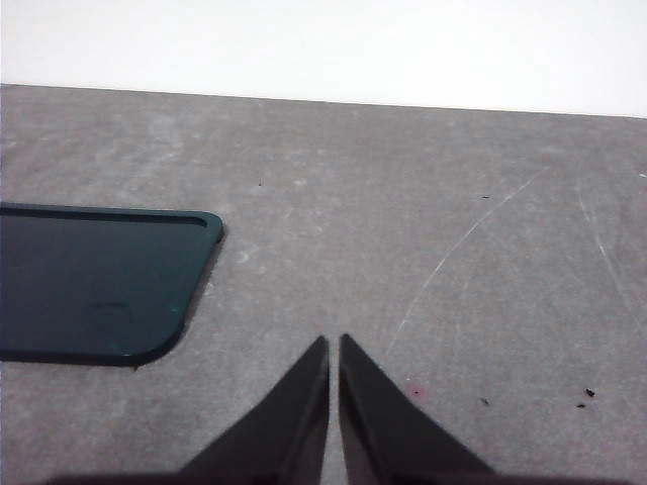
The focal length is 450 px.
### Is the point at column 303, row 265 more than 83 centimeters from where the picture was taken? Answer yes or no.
no

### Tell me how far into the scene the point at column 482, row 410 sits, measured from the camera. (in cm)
The camera is 24.3 centimeters from the point at column 482, row 410.

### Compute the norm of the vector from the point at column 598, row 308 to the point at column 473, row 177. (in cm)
Around 21.0 centimeters.

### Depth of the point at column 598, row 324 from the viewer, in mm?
The depth is 304 millimeters.

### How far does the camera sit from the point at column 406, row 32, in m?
The camera is 0.628 meters from the point at column 406, row 32.

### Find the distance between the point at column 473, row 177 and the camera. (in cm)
It's about 49.0 centimeters away.

